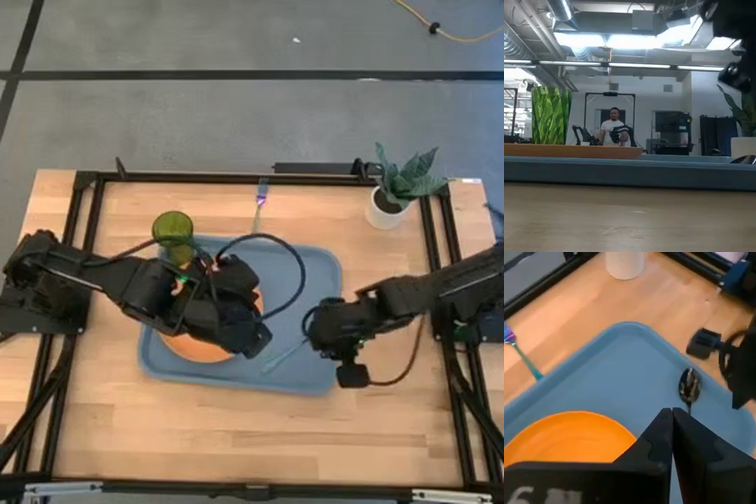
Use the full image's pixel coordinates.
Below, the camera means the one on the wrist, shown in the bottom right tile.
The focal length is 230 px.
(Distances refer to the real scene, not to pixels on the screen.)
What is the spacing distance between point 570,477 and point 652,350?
449 millimetres

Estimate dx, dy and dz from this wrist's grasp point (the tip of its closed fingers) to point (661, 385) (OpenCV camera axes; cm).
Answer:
(4.3, -0.4, 33.3)

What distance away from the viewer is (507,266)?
1.880 m

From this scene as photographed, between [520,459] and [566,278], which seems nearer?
[520,459]

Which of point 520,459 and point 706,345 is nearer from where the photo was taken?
point 706,345

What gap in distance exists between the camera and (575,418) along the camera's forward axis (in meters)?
0.387

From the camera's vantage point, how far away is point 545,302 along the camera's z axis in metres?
0.533

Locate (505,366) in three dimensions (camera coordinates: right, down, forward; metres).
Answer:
(-0.244, -0.023, 0.464)

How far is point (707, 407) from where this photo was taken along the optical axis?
422 mm

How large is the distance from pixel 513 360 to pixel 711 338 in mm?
382

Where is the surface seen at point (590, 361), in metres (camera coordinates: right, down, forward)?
(-0.079, -0.034, 0.465)

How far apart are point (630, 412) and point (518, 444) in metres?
0.187

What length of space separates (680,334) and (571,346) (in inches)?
9.26

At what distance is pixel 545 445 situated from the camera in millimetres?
379

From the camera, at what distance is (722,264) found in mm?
561

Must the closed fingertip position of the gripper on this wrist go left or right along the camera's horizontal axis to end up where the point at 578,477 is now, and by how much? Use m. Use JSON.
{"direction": "left", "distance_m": 0.027}

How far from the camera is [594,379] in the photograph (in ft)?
1.466

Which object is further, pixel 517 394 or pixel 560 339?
pixel 560 339

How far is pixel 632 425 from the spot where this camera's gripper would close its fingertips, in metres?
0.307

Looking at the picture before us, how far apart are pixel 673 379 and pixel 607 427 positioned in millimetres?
160

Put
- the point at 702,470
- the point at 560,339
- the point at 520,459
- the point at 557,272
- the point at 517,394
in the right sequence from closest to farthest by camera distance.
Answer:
the point at 702,470, the point at 520,459, the point at 517,394, the point at 560,339, the point at 557,272

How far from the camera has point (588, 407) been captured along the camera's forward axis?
0.423 m

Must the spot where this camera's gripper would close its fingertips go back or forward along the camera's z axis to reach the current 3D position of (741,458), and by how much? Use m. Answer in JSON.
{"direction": "back", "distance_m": 0.050}

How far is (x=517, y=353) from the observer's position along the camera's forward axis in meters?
0.477

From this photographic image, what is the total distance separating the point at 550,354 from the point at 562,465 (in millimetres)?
468

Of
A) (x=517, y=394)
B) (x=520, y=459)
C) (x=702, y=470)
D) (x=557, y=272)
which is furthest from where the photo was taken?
(x=557, y=272)

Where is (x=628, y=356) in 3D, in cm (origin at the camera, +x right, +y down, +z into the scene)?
(-0.3, -4.4, 46.9)
